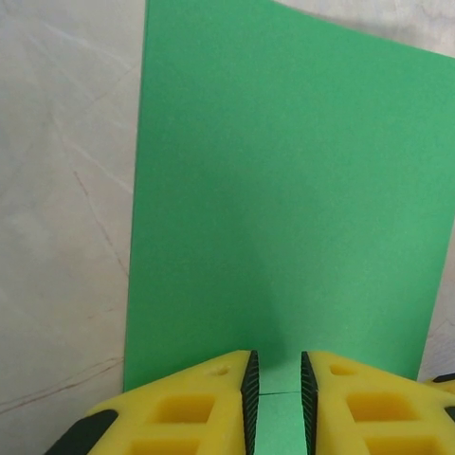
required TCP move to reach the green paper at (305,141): 0.7 cm to the right, then 5.1 cm up, then 2.6 cm forward
